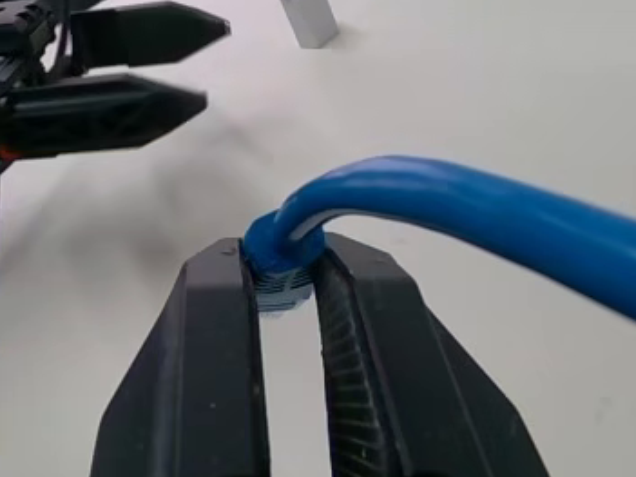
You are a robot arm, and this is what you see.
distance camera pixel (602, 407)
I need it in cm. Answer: 19.3 cm.
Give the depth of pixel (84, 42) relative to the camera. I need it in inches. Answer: 13.4 in.
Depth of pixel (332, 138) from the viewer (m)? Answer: 0.334 m.
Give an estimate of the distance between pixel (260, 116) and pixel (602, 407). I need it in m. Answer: 0.234 m.
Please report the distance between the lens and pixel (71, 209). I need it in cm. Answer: 37.5 cm.
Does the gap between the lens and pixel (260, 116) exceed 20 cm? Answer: Yes.
